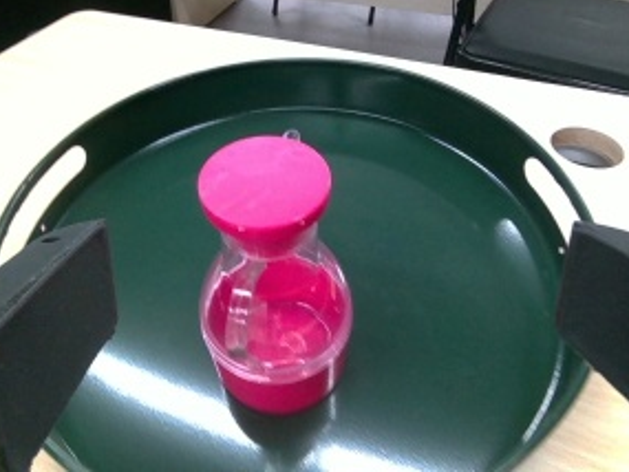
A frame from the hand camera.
The width across the pink bottle at (x=274, y=274) works out to 0.05 m.
The pink bottle at (x=274, y=274) has a depth from the camera of 0.16 m.
